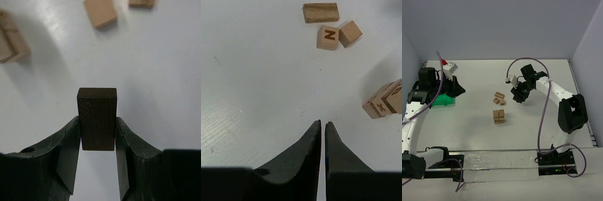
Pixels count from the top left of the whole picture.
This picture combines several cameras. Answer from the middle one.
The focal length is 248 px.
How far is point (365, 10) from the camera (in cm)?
46.6
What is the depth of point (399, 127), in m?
0.450
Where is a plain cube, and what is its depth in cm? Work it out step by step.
Position in the image: (350, 33)
Edges: (339, 39), (358, 27)
Size in pixels = sqrt((358 - 339)^2 + (39 - 27)^2) = 22 px
True size ≈ 3.7 cm
Distance from the camera = focal length * true size / size in pixels = 248 * 3.7 / 22 = 41.7 cm
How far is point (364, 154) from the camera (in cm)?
42.1
